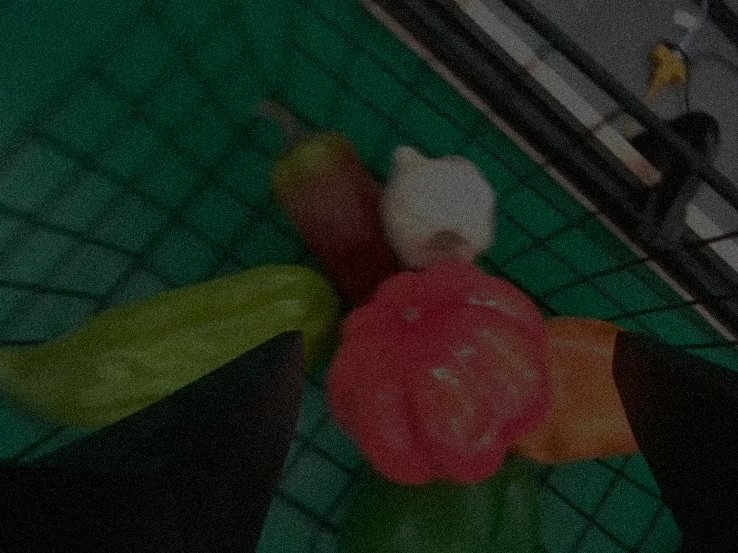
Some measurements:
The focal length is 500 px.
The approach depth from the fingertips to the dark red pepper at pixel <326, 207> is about 11cm.
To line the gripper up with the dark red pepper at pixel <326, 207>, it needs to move 5cm to the left.
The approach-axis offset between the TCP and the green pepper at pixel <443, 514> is 5cm.
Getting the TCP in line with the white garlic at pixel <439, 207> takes 1cm to the left and 1cm up.
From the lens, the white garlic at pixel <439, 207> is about 20cm away.
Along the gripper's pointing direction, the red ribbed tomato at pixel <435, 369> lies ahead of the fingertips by 3cm.
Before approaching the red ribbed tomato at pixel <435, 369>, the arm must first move 1cm to the left and 2cm down.
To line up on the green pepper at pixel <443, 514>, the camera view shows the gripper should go down.
